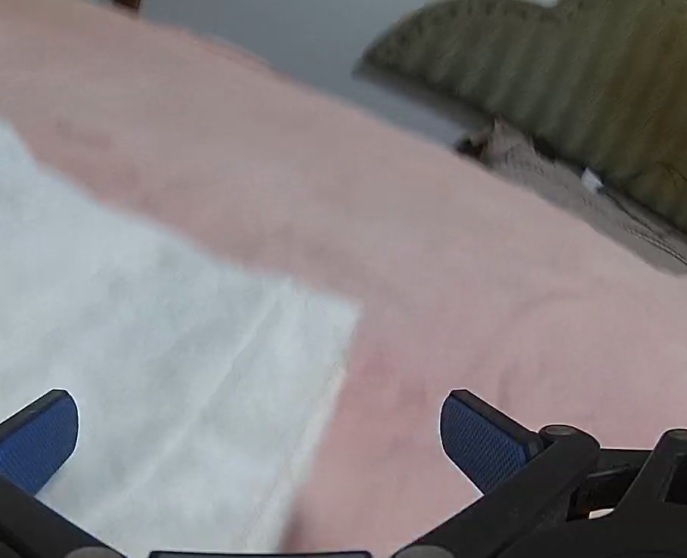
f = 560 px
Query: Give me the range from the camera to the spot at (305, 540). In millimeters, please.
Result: Depth: 201mm.
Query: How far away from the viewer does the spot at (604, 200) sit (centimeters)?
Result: 125.0cm or so.
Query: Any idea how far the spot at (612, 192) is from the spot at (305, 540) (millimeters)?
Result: Straight line: 1396mm.
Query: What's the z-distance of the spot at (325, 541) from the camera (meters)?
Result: Approximately 0.204m.
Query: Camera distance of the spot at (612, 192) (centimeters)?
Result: It's about 135.3cm away.
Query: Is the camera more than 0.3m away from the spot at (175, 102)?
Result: yep
